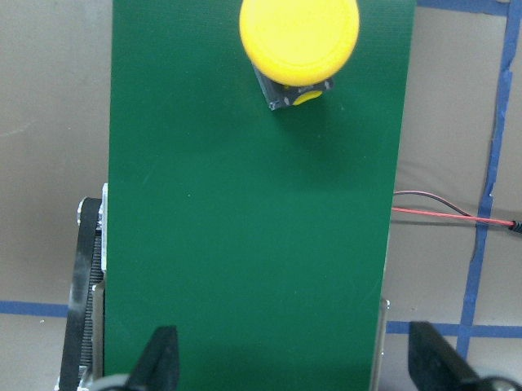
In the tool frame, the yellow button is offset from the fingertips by 0 centimeters to the right, 12 centimeters up and 2 centimeters back.
